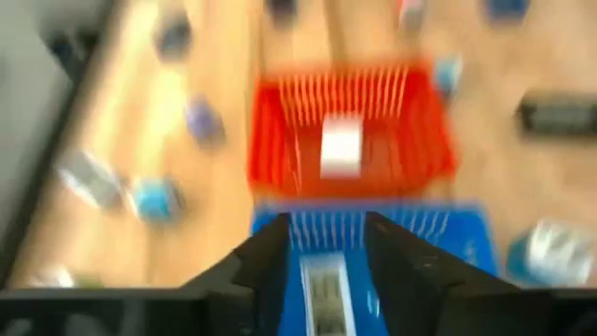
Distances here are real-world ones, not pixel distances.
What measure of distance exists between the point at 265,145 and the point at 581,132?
0.898 feet

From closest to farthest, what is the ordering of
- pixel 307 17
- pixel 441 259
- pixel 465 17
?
pixel 441 259 → pixel 465 17 → pixel 307 17

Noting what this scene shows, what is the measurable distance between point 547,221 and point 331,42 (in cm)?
28.6

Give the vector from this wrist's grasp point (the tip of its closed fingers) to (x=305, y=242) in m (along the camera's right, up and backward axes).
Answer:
(-0.007, -0.038, -0.131)

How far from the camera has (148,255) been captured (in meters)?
0.27

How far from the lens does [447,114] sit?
0.30 meters

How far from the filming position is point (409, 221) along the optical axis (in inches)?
8.22

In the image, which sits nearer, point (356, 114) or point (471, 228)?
point (471, 228)

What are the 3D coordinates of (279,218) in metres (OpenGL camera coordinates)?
(-0.007, -0.015, -0.097)

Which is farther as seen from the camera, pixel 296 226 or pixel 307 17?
pixel 307 17

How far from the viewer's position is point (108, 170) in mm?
310

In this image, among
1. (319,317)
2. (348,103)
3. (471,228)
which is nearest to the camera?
(471,228)

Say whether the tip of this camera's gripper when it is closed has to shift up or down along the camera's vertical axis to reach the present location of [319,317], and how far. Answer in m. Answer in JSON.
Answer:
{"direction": "down", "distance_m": 0.087}

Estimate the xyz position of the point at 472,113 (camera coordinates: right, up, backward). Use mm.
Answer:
(168, 56, -294)

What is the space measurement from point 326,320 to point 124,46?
1.468 ft

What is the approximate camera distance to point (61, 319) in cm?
3.5

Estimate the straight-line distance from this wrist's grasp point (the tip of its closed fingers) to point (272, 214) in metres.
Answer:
0.11

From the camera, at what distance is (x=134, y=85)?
1.265 ft

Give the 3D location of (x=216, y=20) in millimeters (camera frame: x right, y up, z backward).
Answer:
(-119, 213, -424)

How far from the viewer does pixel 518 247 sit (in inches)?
8.75

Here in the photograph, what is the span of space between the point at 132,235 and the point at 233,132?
14.1cm

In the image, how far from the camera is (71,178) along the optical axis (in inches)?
12.26

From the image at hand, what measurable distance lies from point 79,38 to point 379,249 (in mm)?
506

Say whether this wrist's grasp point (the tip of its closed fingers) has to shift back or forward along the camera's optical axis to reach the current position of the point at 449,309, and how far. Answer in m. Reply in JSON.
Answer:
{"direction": "back", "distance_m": 0.053}

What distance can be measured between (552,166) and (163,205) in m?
0.34

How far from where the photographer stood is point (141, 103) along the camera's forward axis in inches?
14.50
